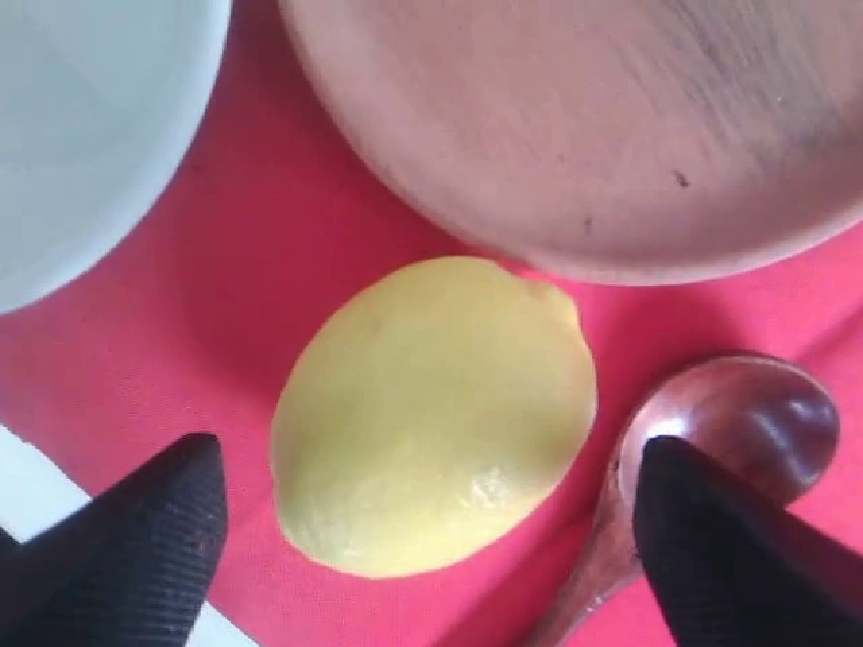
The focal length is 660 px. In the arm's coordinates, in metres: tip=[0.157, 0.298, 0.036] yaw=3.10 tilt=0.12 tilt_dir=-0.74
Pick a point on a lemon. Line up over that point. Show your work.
Lemon: pixel (433, 411)
Going straight down, the gripper lands at: (437, 483)
Offset right in the image ≈ -0.002 m
Offset up in the image ≈ 0.015 m
Image right, in the arm's axes = (cos(yaw), sin(yaw)) = (cos(3.10), sin(3.10)) = (-0.999, 0.042)
Image up, in the arm's axes = (-sin(yaw), cos(yaw)) = (-0.042, -0.999)
Move = offset right · image right + offset up · image up = -0.002 · (-0.999, 0.042) + 0.015 · (-0.042, -0.999) = (0.001, -0.015) m
New position = tip + move = (0.157, 0.298) + (0.001, -0.015) = (0.158, 0.283) m
Length of the move = √(0.001² + (-0.015)²) = 0.015 m
Lined up before the move (within 0.02 m)? 0.015 < 0.02, so yes
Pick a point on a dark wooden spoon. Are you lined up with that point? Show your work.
Dark wooden spoon: pixel (727, 432)
Going straight down, the gripper lands at: (437, 483)
Offset right in the image ≈ 0.061 m
Offset up in the image ≈ -0.001 m
Image right, in the arm's axes = (cos(yaw), sin(yaw)) = (cos(3.10), sin(3.10)) = (-0.999, 0.042)
Image up, in the arm's axes = (-sin(yaw), cos(yaw)) = (-0.042, -0.999)
Move = offset right · image right + offset up · image up = 0.061 · (-0.999, 0.042) + (-0.001) · (-0.042, -0.999) = (-0.061, 0.004) m
New position = tip + move = (0.157, 0.298) + (-0.061, 0.004) = (0.096, 0.302) m
Length of the move = √((-0.061)² + 0.004²) = 0.061 m
Lined up (within 0.02 m)? 0.061 ≥ 0.02, so no
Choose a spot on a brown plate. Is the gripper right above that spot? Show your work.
Brown plate: pixel (580, 123)
Going straight down, the gripper lands at: (437, 483)
Offset right in the image ≈ 0.025 m
Offset up in the image ≈ 0.063 m
Image right, in the arm's axes = (cos(yaw), sin(yaw)) = (cos(3.10), sin(3.10)) = (-0.999, 0.042)
Image up, in the arm's axes = (-sin(yaw), cos(yaw)) = (-0.042, -0.999)
Move = offset right · image right + offset up · image up = 0.025 · (-0.999, 0.042) + 0.063 · (-0.042, -0.999) = (-0.028, -0.062) m
New position = tip + move = (0.157, 0.298) + (-0.028, -0.062) = (0.129, 0.236) m
Length of the move = √((-0.028)² + (-0.062)²) = 0.068 m
Lined up (within 0.02 m)? 0.068 ≥ 0.02, so no
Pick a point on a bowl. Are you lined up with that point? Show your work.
Bowl: pixel (80, 134)
Going straight down, the gripper lands at: (437, 483)
Offset right in the image ≈ -0.084 m
Offset up in the image ≈ 0.058 m
Image right, in the arm's axes = (cos(yaw), sin(yaw)) = (cos(3.10), sin(3.10)) = (-0.999, 0.042)
Image up, in the arm's axes = (-sin(yaw), cos(yaw)) = (-0.042, -0.999)
Move = offset right · image right + offset up · image up = -0.084 · (-0.999, 0.042) + 0.058 · (-0.042, -0.999) = (0.081, -0.061) m
New position = tip + move = (0.157, 0.298) + (0.081, -0.061) = (0.238, 0.237) m
Length of the move = √(0.081² + (-0.061)²) = 0.101 m
Lined up (within 0.02 m)? 0.101 ≥ 0.02, so no
